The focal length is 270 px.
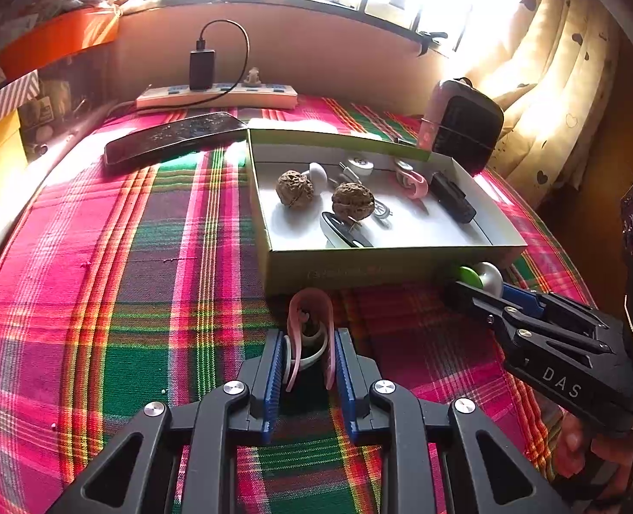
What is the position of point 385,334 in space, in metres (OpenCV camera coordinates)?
(0.039, 0.044, 0.143)

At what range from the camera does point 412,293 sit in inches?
6.63

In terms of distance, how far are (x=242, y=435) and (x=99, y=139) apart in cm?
36.9

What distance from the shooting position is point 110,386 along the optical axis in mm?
88

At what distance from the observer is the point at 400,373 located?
12.9 cm

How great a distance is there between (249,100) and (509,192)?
48.6 centimetres

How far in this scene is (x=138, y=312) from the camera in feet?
0.384

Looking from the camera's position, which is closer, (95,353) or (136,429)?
(136,429)

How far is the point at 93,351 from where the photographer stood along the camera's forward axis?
0.095 m

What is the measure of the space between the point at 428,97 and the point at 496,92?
18.4 centimetres

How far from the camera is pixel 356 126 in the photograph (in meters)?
0.375

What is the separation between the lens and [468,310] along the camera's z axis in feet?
0.455

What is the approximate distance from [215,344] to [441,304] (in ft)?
0.477

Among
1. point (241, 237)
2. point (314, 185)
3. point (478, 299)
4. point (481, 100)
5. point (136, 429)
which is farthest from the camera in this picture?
point (481, 100)

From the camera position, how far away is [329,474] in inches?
3.45

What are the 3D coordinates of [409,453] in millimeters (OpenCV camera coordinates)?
(23, 47, 48)

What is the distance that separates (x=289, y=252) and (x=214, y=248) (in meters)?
0.064

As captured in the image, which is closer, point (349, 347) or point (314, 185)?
point (349, 347)

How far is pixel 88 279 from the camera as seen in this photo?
0.118 meters

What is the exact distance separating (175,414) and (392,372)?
0.354 feet

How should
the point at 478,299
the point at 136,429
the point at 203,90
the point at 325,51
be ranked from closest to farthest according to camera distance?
the point at 136,429 < the point at 478,299 < the point at 203,90 < the point at 325,51

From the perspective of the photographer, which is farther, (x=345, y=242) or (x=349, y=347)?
(x=345, y=242)

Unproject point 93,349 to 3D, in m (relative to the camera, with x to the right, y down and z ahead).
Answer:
(-0.116, 0.047, 0.095)
